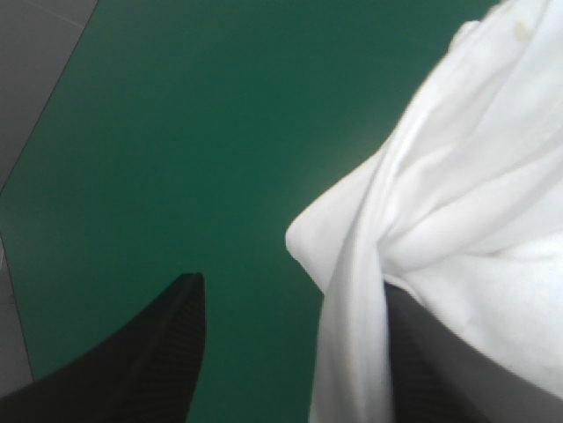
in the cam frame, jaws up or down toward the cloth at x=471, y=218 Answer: up
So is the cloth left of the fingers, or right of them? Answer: right
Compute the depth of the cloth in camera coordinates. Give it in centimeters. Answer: 14.6
